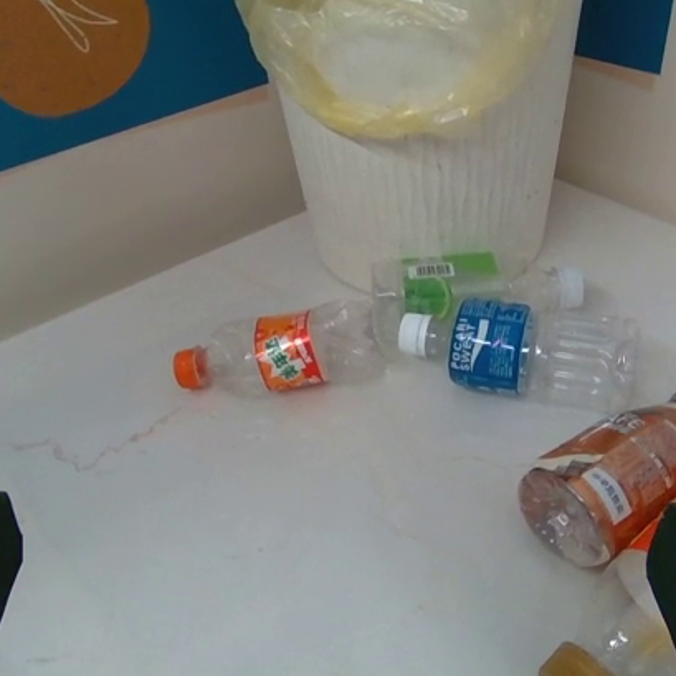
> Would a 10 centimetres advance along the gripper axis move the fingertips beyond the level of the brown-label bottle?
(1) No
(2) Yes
(1)
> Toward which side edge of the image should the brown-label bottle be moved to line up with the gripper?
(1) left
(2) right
(1)
